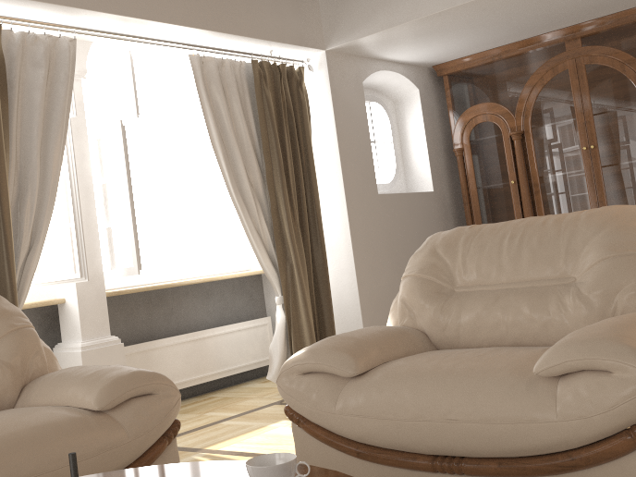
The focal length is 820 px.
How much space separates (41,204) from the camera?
4131 millimetres

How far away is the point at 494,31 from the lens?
6.00 metres

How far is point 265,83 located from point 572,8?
85.6 inches

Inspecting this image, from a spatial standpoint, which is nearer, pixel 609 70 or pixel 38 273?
pixel 38 273

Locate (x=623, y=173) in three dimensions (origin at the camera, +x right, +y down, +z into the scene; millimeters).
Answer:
(2210, -476, 6044)

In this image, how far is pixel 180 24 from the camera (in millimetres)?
4753

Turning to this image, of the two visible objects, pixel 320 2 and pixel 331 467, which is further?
pixel 320 2

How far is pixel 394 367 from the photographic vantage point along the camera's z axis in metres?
2.70

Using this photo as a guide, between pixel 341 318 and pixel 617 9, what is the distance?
116 inches

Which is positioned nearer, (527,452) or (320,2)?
(527,452)

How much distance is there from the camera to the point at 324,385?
9.12 ft

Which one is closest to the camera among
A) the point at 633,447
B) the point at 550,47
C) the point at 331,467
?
the point at 633,447

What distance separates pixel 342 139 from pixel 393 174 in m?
1.01

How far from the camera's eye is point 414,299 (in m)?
3.17

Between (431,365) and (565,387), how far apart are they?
469 mm

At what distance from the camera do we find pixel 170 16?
4697 mm

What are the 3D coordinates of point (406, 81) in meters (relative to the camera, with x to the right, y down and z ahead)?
(0.72, -1.28, 6.70)

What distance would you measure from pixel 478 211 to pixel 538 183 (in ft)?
1.83

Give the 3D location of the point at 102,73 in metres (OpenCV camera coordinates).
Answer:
(-1.48, -1.13, 5.51)

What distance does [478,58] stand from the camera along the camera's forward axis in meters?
6.63

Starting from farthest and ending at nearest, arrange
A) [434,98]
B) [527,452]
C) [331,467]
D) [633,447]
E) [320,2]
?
[434,98]
[320,2]
[331,467]
[527,452]
[633,447]

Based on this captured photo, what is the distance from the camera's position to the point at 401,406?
2569 mm

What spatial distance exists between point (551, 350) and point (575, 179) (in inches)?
166
